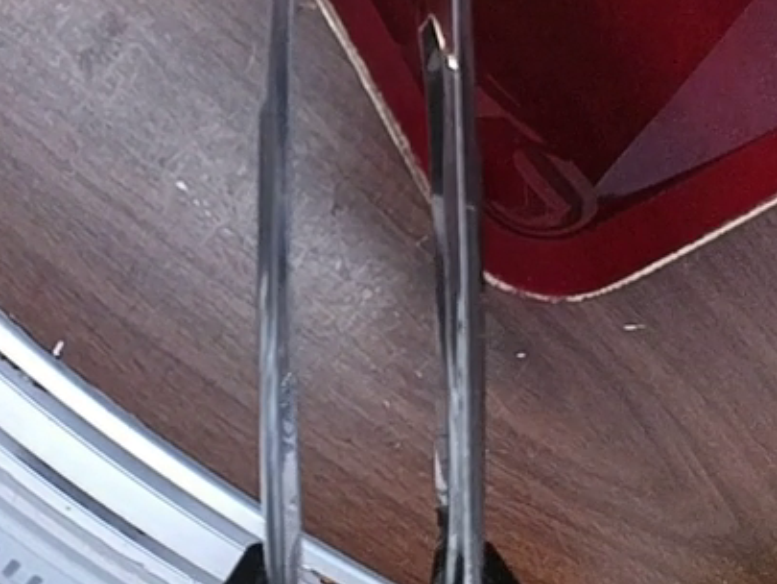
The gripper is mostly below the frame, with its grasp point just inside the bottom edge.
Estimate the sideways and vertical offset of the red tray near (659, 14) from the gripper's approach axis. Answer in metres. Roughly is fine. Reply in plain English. Aligning the claw with the red tray near (659, 14) in the gripper's frame takes 0.07 metres to the right and 0.08 metres up.
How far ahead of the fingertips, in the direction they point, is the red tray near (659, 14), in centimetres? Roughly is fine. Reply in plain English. Depth-wise, along the approach, the red tray near (659, 14) lies in front of the fingers by 9 centimetres.
